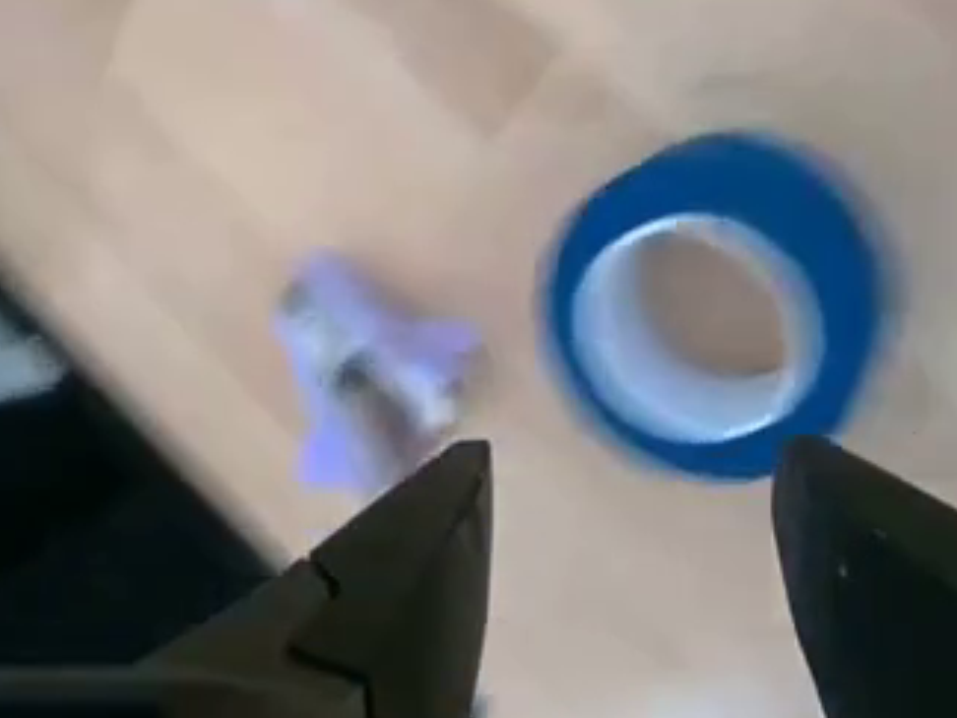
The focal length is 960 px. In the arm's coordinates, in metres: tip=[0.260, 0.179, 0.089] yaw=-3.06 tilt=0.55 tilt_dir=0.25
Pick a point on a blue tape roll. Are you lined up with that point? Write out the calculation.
Blue tape roll: pixel (733, 187)
Spot straight below the gripper: (808, 276)
Offset right in the picture ≈ -0.015 m
Offset up in the picture ≈ 0.012 m
Picture right, in the arm's axes = (cos(yaw), sin(yaw)) = (cos(-3.06), sin(-3.06)) = (-0.997, -0.082)
Picture up, in the arm's axes = (-sin(yaw), cos(yaw)) = (0.082, -0.997)
Move = offset right × picture right + offset up × picture up = -0.015 × (-0.997, -0.082) + 0.012 × (0.082, -0.997) = (0.016, -0.011) m
Goal = tip + move = (0.260, 0.179) + (0.016, -0.011) = (0.276, 0.168) m
Length of the move = √(0.016² + (-0.011)²) = 0.019 m
Lined up (within 0.02 m)? 0.019 < 0.02, so yes
